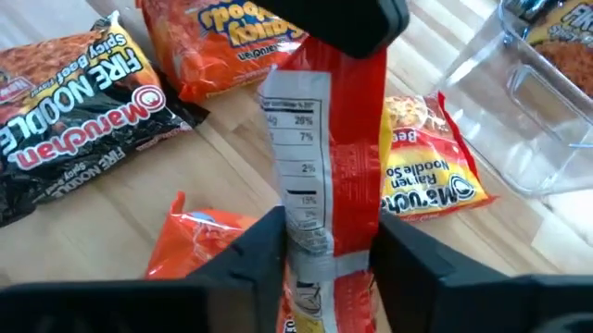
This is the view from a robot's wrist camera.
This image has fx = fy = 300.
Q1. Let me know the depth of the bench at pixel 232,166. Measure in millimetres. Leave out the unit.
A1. 243

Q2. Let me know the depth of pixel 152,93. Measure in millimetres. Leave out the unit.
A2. 222

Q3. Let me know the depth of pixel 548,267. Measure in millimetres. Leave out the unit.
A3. 264

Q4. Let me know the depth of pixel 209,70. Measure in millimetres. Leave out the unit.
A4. 235

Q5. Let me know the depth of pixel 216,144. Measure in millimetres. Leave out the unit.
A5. 247

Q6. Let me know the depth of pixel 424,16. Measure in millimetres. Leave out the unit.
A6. 352

